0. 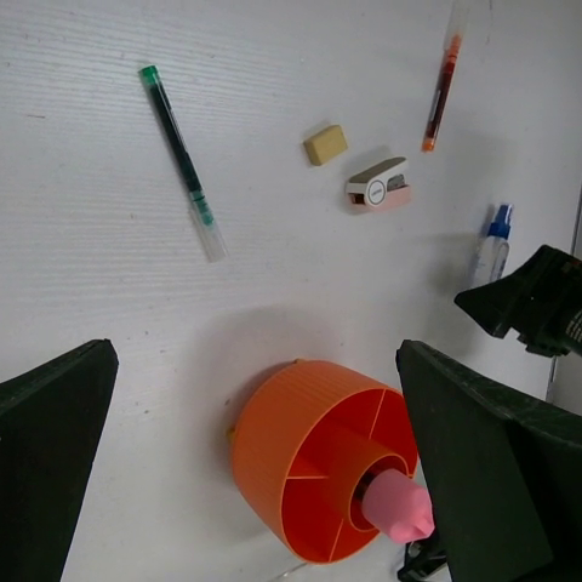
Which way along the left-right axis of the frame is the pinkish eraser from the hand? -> right
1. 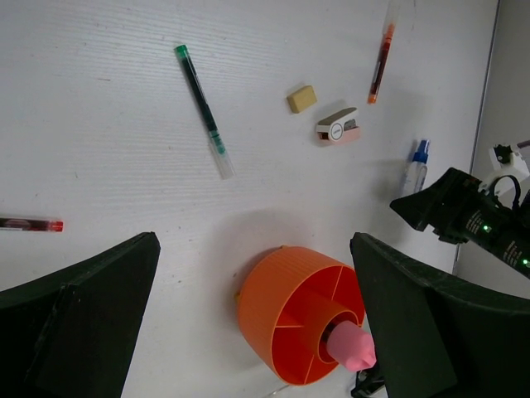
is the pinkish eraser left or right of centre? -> right
